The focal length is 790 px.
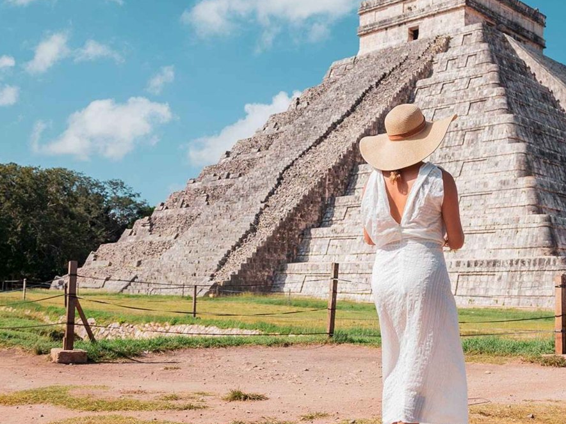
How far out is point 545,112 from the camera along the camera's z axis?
2559 centimetres

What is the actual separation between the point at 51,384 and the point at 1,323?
22.0 ft

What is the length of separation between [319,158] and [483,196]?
7377 mm

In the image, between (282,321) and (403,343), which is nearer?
(403,343)

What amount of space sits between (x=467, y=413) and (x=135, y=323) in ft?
40.1

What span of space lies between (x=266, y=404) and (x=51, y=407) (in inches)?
73.1

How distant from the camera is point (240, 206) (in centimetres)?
2651

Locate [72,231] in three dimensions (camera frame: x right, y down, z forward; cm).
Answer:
(-1176, 106, 4471)

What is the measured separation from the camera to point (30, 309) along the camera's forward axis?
18824 millimetres

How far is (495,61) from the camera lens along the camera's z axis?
1061 inches

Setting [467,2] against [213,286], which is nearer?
[213,286]

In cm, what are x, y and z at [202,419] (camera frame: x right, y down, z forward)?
(-64, 165, 633)

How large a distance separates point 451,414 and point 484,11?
29.3 meters

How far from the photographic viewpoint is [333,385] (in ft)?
28.0

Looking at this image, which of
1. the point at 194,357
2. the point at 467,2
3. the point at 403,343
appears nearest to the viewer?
the point at 403,343

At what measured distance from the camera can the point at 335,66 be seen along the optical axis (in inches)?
1412

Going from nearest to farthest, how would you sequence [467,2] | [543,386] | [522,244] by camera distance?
[543,386]
[522,244]
[467,2]

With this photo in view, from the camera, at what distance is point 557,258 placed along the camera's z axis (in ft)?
58.3

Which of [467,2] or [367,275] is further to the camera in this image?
[467,2]

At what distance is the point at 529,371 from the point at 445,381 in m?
5.57

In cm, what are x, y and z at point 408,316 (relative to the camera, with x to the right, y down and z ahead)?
(72, 60, 449)

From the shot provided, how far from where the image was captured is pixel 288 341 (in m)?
12.3

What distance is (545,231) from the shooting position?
1853 centimetres
